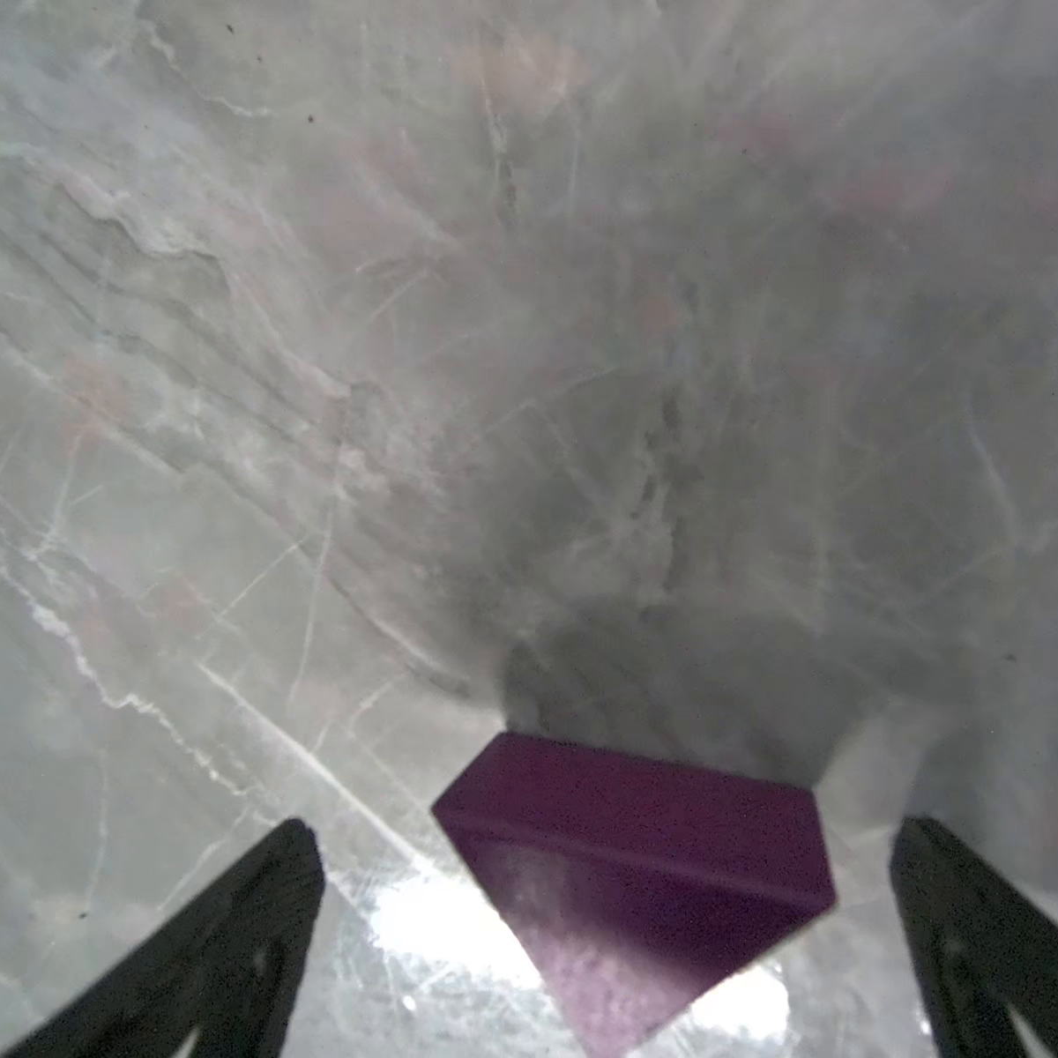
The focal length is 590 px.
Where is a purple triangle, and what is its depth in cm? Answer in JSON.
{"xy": [631, 870], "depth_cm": 8.4}
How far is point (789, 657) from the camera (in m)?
0.104
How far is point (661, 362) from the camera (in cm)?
10.7
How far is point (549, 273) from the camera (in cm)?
11.1
